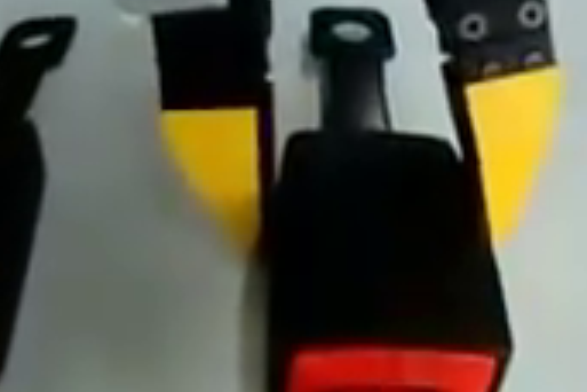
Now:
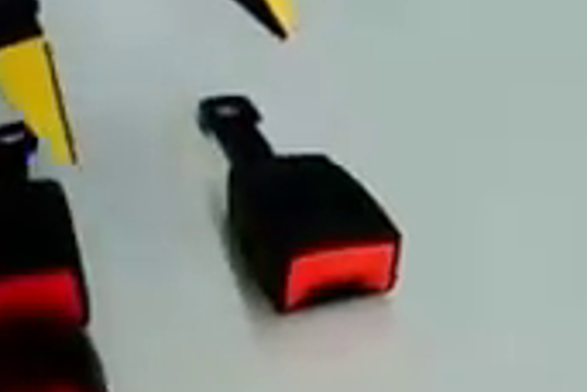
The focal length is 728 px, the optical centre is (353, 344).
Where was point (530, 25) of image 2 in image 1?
out of view
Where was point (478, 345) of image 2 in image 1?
out of view
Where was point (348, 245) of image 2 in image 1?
[420, 330]
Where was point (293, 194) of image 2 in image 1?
[364, 205]
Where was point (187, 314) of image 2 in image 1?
[154, 376]
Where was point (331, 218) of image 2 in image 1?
[408, 268]
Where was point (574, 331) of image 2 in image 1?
out of view
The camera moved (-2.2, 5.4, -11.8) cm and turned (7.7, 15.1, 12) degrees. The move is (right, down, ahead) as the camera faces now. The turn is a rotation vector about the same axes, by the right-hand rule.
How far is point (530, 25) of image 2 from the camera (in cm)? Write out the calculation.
Match in image 1: out of view, so can't triangulate
Depth: about 53.6 cm
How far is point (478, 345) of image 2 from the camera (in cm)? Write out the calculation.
Match in image 1: out of view, so can't triangulate
Depth: about 27.8 cm
